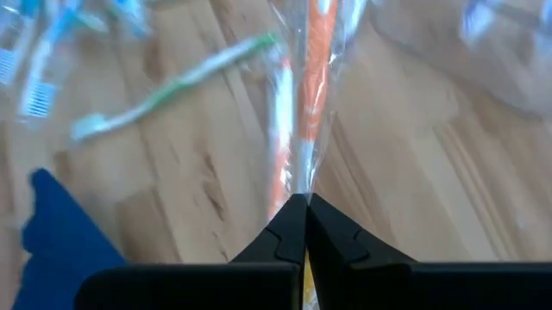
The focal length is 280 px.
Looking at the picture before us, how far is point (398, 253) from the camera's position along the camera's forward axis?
0.06 m

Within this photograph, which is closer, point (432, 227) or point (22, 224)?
point (432, 227)

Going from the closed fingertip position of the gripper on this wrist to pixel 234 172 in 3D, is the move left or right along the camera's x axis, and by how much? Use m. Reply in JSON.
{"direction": "left", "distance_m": 0.045}

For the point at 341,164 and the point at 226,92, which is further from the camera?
the point at 226,92

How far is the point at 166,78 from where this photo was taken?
0.23m

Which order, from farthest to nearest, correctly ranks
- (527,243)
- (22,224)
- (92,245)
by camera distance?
(22,224) > (92,245) > (527,243)

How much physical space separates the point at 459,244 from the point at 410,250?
0.092 feet

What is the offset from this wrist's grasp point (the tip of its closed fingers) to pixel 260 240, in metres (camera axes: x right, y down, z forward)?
(-0.016, 0.002, -0.043)

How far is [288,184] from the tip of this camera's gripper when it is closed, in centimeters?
7.7

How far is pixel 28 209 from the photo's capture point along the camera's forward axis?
225mm

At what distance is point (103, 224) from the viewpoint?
210 millimetres

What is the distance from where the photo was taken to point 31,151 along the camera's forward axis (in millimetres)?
237

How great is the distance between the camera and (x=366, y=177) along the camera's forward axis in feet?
0.59

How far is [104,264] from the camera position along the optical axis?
0.19m

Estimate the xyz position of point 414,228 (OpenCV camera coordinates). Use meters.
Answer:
(0.080, 0.045, 0.170)

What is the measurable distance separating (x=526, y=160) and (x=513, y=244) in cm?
5.0

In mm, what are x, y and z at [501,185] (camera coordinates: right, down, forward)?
(131, 18, 165)

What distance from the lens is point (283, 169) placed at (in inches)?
7.48

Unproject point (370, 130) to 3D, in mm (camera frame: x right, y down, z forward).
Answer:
(59, -16, 187)

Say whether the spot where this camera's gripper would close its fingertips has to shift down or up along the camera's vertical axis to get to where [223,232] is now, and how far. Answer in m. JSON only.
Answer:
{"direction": "down", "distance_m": 0.035}

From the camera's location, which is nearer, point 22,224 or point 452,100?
point 452,100

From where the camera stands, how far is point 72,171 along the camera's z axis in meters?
0.23

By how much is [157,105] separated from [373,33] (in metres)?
0.17

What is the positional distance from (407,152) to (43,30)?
12.99 inches

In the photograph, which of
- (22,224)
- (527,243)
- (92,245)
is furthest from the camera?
(22,224)

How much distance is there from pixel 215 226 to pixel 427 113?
0.16 meters

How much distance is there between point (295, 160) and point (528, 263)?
0.16 meters
